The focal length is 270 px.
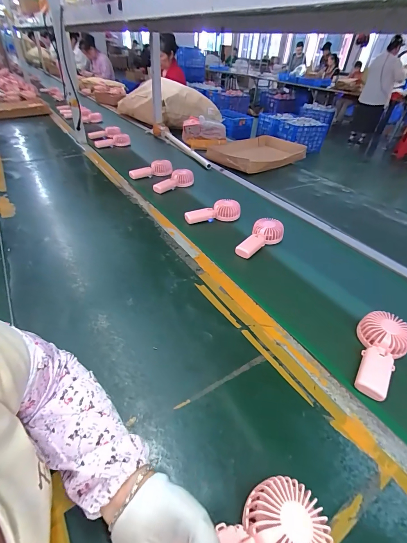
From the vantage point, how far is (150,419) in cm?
39.0

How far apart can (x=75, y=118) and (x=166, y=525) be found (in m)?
1.522

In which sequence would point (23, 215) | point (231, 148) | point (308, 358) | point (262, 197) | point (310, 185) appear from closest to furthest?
point (308, 358) < point (23, 215) < point (262, 197) < point (310, 185) < point (231, 148)

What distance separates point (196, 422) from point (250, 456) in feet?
0.276

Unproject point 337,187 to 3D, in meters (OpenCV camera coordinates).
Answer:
(0.576, -0.361, 1.161)

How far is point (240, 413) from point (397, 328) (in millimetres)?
339

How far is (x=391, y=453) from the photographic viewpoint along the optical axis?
375 millimetres

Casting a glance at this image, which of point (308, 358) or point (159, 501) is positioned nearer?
point (159, 501)

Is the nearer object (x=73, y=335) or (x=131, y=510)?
(x=131, y=510)

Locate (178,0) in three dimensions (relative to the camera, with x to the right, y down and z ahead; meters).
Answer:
(-0.046, -0.506, 0.503)

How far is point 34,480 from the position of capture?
0.247 meters

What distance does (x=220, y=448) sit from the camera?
1.214 feet

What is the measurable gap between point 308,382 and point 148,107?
1.687 meters

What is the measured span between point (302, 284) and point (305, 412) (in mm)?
329

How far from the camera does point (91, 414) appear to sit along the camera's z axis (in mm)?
325

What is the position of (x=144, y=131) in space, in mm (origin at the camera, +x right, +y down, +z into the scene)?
(-357, -845, 1623)

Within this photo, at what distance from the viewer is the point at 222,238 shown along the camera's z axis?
0.818 meters

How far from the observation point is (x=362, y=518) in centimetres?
32.1

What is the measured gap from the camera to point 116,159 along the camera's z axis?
1.243 m

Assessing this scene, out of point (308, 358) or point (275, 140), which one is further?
point (275, 140)

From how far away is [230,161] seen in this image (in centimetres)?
118.7

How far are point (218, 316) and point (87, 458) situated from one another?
1.063ft

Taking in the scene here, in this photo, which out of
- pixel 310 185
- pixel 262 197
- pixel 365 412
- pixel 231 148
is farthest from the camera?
pixel 231 148
